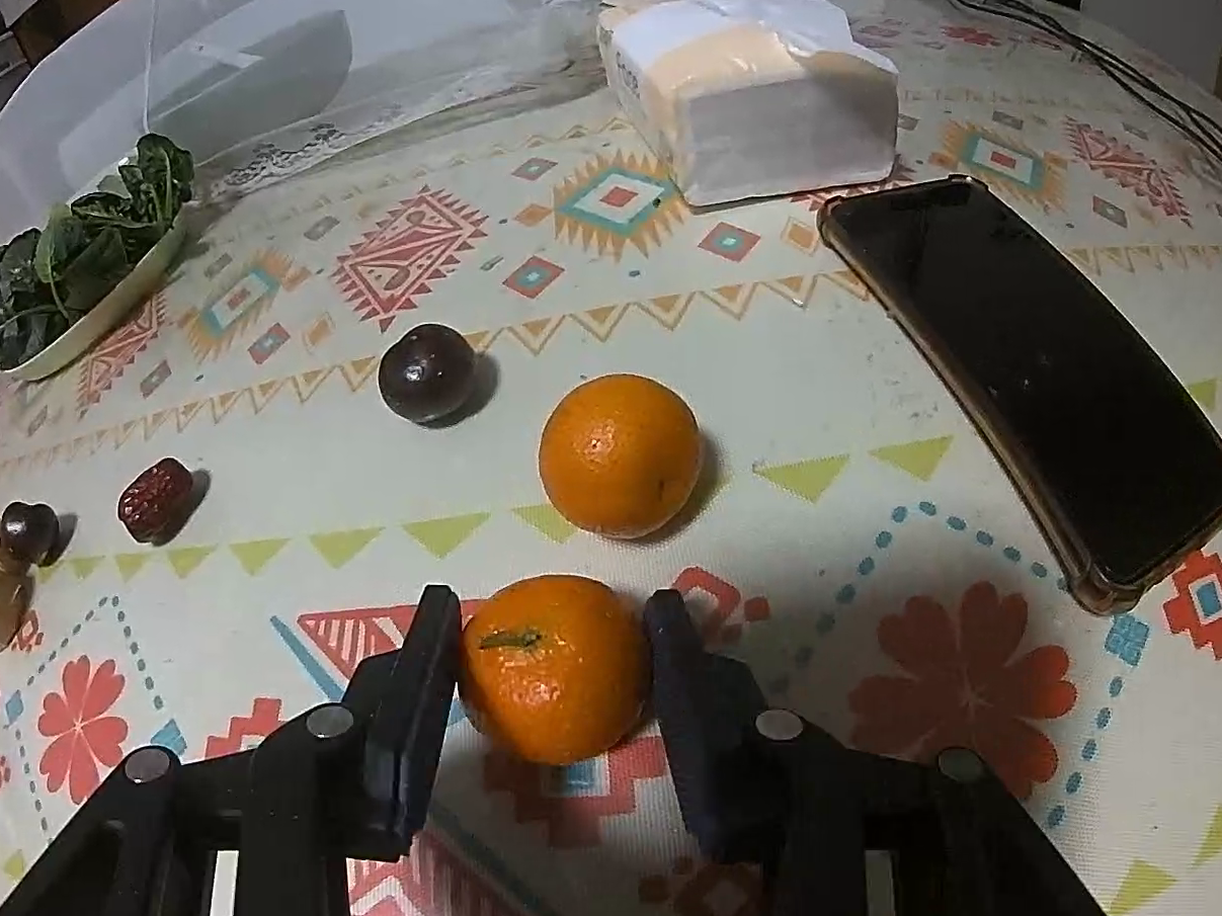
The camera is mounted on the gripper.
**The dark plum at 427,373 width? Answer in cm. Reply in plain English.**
The true width of the dark plum at 427,373 is 3.0 centimeters.

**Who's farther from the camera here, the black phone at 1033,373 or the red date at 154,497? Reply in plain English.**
Checking the black phone at 1033,373 against the red date at 154,497, the farther from the camera turns out to be the red date.

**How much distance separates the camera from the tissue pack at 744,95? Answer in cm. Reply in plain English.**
The camera sees the tissue pack at 744,95 at a depth of 18.1 centimeters.

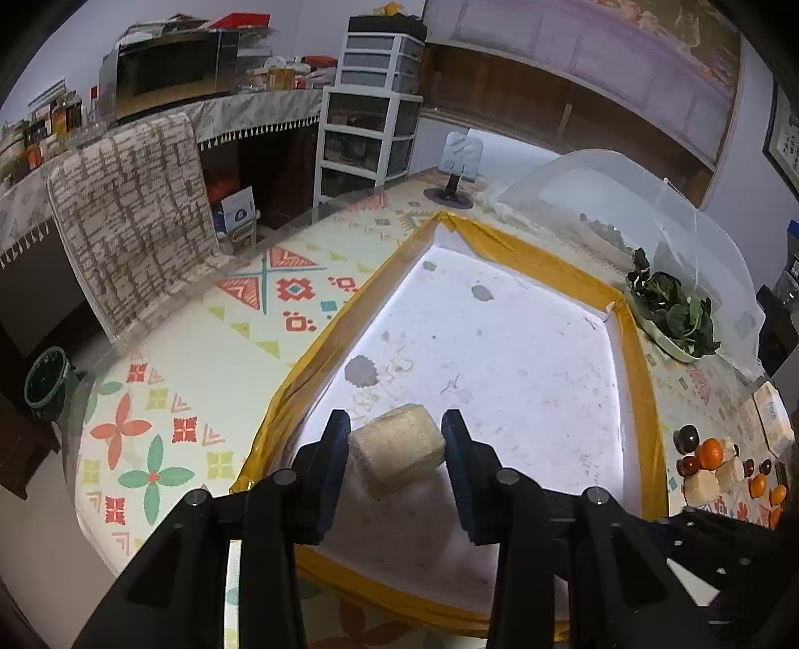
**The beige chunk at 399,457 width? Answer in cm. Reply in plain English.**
The true width of the beige chunk at 399,457 is 3.5 centimeters.

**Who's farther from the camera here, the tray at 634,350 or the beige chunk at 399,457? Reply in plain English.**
Checking the tray at 634,350 against the beige chunk at 399,457, the farther from the camera turns out to be the tray.

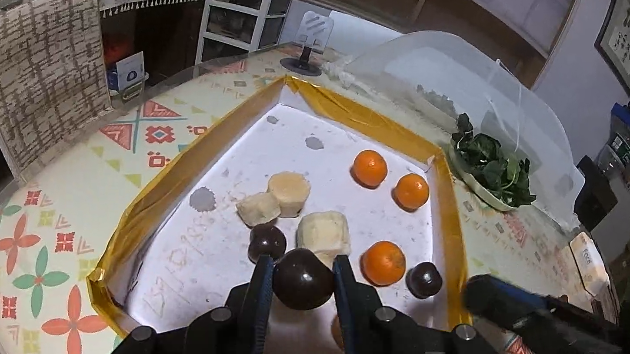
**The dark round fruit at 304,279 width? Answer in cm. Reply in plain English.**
The true width of the dark round fruit at 304,279 is 3.0 centimeters.

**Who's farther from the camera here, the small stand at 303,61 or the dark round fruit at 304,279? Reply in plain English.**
Checking the small stand at 303,61 against the dark round fruit at 304,279, the farther from the camera turns out to be the small stand.

